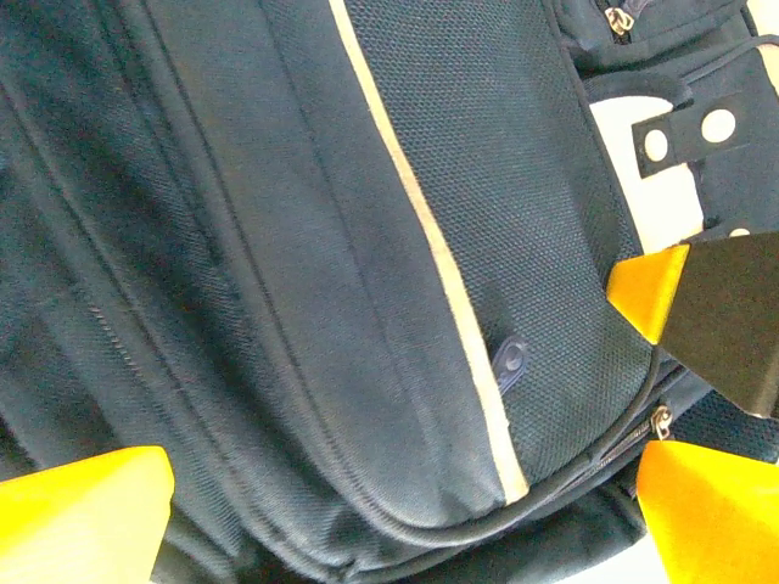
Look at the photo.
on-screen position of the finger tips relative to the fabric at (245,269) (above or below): below
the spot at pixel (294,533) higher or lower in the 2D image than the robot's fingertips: lower
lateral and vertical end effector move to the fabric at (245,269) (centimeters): 3.5 left; 2.8 up
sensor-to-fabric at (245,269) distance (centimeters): 11.0
